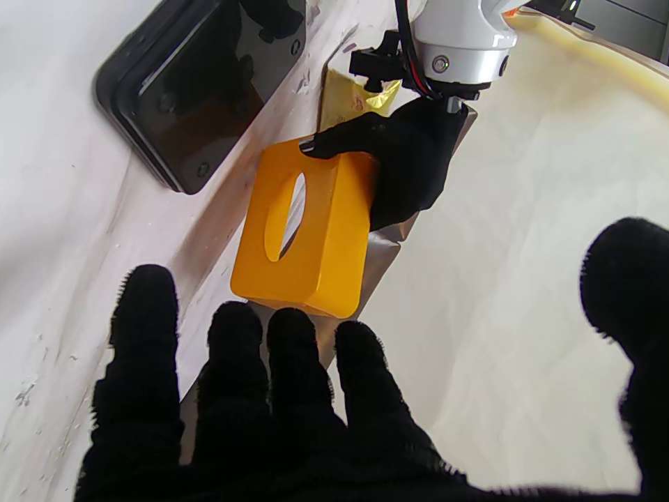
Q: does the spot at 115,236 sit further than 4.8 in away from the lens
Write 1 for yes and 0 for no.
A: 1
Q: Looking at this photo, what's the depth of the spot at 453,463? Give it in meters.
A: About 0.605 m
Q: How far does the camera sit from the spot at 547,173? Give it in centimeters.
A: About 85.9 cm
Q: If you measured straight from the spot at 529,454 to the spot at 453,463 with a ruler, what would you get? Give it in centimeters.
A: About 12.8 cm
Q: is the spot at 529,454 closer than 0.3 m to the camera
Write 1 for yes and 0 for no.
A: 0
